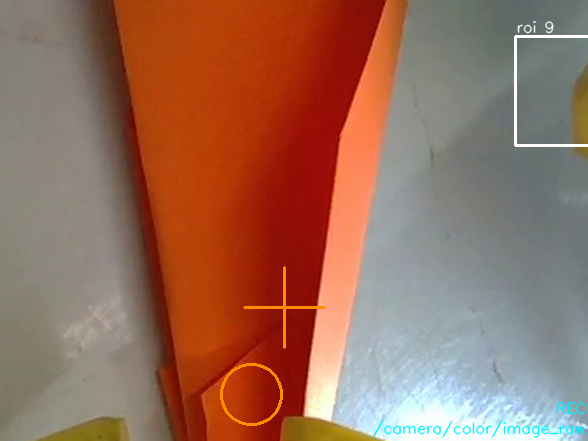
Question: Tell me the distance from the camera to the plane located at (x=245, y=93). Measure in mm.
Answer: 119 mm

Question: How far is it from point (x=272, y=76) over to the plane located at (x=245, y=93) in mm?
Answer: 6 mm

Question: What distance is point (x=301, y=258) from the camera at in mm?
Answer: 130 mm

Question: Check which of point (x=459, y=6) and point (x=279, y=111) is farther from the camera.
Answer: point (x=459, y=6)

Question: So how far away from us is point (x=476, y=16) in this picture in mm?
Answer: 183 mm

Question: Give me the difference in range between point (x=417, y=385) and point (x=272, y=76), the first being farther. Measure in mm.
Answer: 60 mm

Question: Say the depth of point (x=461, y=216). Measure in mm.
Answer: 188 mm

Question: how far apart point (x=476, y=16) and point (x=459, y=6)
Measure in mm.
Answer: 8 mm

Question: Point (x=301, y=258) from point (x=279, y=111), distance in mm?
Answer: 28 mm

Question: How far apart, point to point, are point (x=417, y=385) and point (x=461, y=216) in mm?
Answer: 45 mm

